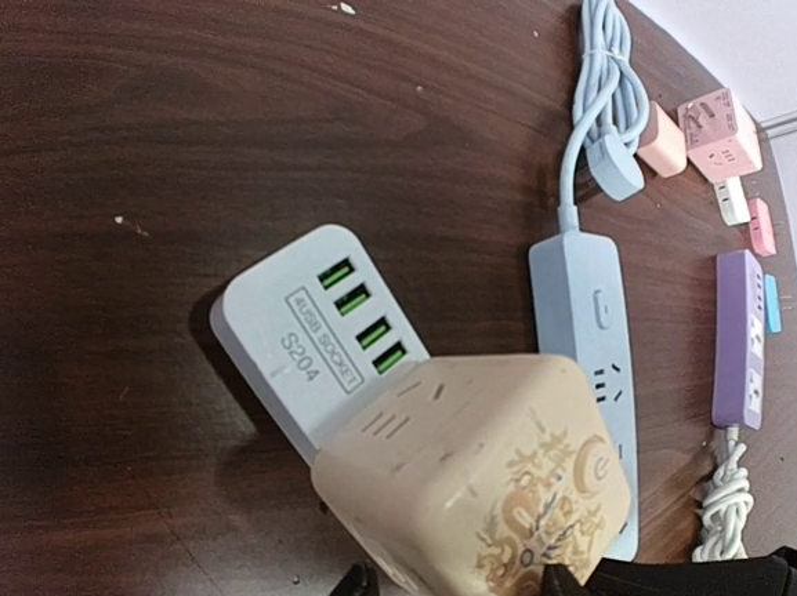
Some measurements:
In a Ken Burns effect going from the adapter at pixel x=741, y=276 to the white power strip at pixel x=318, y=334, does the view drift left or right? left
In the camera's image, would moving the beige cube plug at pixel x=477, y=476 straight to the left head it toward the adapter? no
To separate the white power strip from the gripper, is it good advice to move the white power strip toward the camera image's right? no
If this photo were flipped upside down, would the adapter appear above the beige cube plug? no
